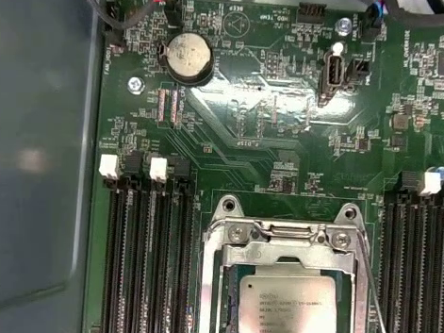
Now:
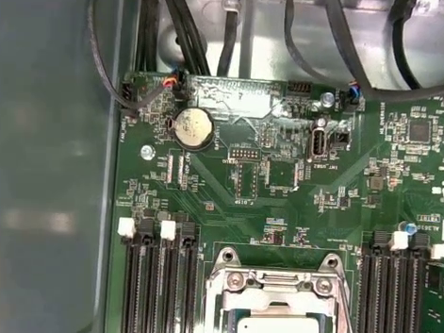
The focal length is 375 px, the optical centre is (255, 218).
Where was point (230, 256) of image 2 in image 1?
[231, 205]
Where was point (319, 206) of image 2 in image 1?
[334, 148]
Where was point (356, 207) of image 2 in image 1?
[377, 150]
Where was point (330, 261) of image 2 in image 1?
[347, 213]
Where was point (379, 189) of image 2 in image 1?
[404, 129]
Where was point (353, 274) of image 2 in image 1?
[375, 228]
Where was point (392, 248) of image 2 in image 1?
[422, 192]
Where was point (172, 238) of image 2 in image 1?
[163, 179]
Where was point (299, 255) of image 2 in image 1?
[311, 204]
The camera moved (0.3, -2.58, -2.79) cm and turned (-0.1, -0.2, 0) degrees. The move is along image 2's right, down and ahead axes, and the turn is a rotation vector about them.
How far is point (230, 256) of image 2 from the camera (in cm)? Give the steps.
Same point in image 1: (231, 205)
Lens distortion: small
With the camera's turn undone = (231, 205) rotated by (0.1, 0.2, 0) degrees = (232, 204)
Parallax in y = 204 − 256 = -52 px
Pixels from centre = 204 − 218 = -14 px
Depth = (focal length × move down − pixels from centre × move ahead) ÷ parallax = (375 × (-2.58) − (-14) × (-2.79)) ÷ (-52) = (-967.5 − 39.06) ÷ (-52) = -1006.56 ÷ (-52) = 19.4 cm
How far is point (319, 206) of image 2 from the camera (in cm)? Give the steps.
Same point in image 1: (334, 148)
Lens distortion: small
With the camera's turn undone = (334, 148) rotated by (0.1, 0.2, 0) degrees = (335, 147)
Parallax in y = 147 − 206 = -59 px
Pixels from centre = 147 − 218 = -71 px
Depth = (focal length × move down − pixels from centre × move ahead) ÷ parallax = (375 × (-2.58) − (-71) × (-2.79)) ÷ (-59) = (-967.5 − 198.09) ÷ (-59) = -1165.59 ÷ (-59) = 19.8 cm
